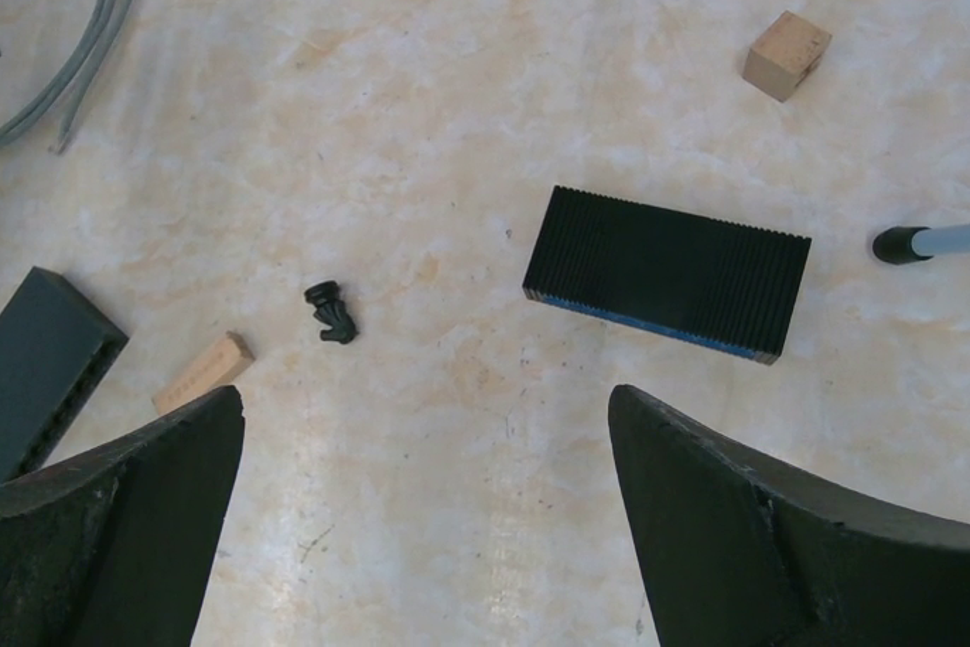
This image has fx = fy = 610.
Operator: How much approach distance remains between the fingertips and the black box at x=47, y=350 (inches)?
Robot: about 7.5 inches
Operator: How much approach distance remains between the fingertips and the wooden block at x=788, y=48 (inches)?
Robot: about 9.8 inches
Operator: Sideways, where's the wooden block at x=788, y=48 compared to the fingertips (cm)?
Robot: 19.8 centimeters to the right
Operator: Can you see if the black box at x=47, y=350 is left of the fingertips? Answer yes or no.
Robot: yes
